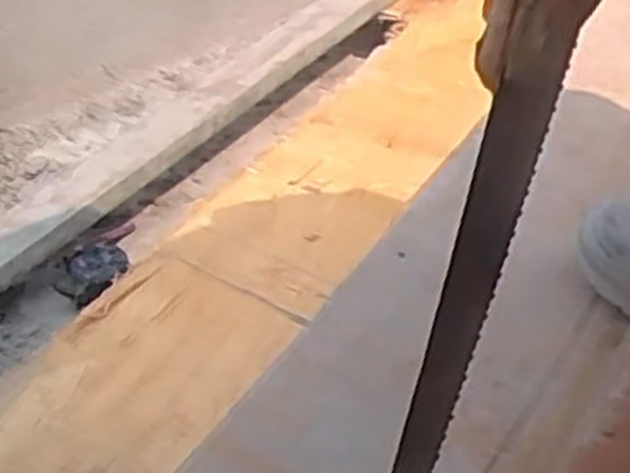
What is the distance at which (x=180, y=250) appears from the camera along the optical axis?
35.33 inches

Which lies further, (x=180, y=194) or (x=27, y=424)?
(x=180, y=194)

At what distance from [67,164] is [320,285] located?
17.04 inches

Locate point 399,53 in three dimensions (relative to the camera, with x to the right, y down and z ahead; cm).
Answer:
(10.3, -22.9, 115.4)

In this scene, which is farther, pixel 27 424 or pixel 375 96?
pixel 375 96

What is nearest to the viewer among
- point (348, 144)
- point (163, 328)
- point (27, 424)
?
point (27, 424)

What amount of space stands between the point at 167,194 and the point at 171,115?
0.10 m

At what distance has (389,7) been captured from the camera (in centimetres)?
125.8

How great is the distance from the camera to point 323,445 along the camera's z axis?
533mm

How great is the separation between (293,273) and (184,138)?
22.3cm

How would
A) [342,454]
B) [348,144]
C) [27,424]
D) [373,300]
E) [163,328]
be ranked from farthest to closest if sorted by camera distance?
[348,144] → [163,328] → [27,424] → [373,300] → [342,454]

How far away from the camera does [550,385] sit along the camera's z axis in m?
0.58

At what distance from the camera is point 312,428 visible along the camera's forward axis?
54.1 centimetres

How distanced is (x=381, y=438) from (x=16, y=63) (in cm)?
75.3

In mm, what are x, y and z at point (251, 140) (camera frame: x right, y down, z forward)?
(-82, -124, 1157)

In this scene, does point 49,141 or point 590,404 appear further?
point 49,141

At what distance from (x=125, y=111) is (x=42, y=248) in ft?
1.34

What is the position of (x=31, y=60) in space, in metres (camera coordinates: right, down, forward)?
(-0.353, -0.221, 1.091)

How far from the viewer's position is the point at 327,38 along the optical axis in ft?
3.88

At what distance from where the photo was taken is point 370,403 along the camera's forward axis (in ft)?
1.81

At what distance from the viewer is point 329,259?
88.5cm

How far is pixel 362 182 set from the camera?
983mm

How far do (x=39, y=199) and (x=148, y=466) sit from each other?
13.79 inches
